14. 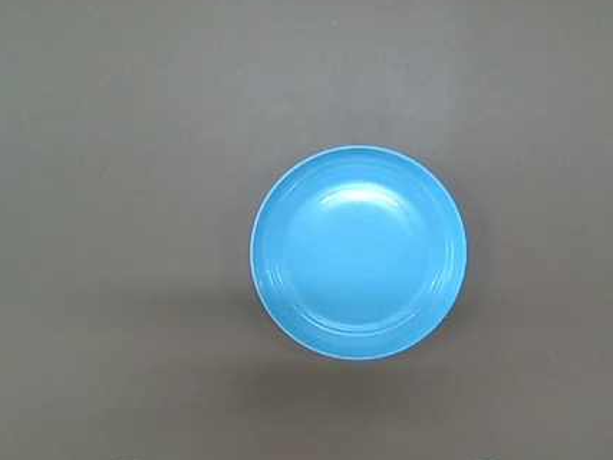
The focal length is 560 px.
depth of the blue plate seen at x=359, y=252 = 0.523 m
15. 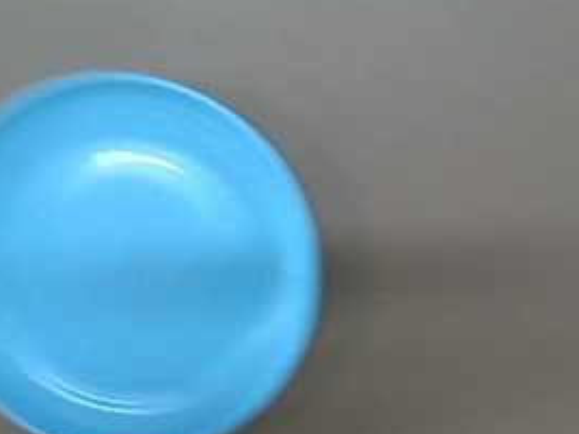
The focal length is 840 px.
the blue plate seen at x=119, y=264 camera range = 0.441 m
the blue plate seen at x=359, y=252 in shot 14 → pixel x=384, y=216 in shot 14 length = 0.041 m
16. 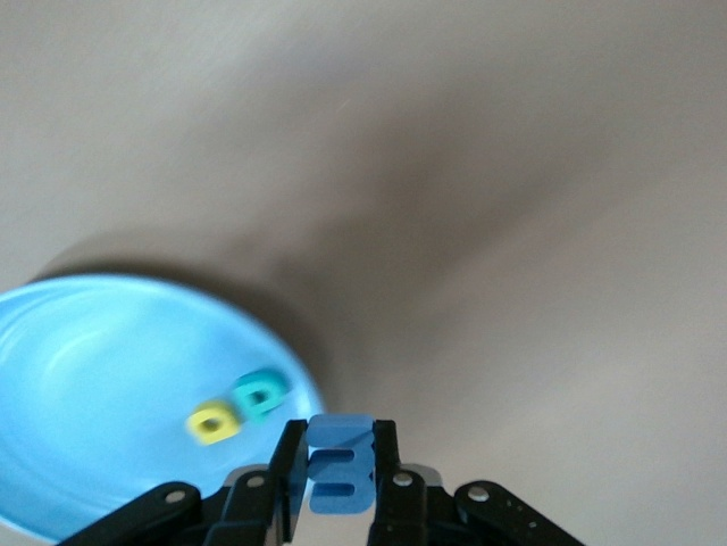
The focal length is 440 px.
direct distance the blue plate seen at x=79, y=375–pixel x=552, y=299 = 0.260 m
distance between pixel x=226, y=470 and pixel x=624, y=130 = 0.287 m
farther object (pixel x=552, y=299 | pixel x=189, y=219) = Pixel x=552, y=299
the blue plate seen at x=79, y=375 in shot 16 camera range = 0.232 m
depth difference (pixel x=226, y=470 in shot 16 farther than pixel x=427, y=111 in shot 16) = 0.074 m
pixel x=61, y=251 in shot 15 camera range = 0.439 m
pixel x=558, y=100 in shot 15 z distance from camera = 0.439 m
